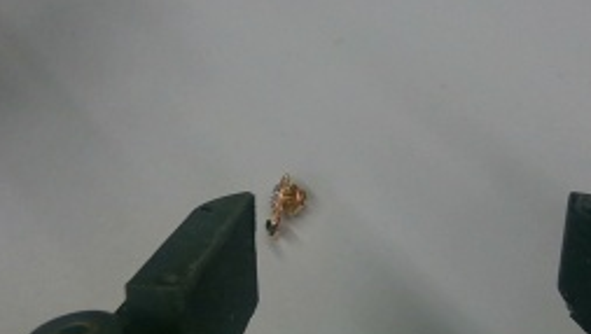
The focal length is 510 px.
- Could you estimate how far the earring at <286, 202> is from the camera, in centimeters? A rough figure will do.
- The depth is 17 cm.
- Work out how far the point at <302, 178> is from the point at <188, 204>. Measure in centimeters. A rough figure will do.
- Around 4 cm.
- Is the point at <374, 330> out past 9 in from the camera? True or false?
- False.
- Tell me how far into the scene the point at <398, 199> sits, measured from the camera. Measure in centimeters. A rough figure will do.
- It's about 16 cm away.
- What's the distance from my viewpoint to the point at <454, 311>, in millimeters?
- Close to 143 mm.
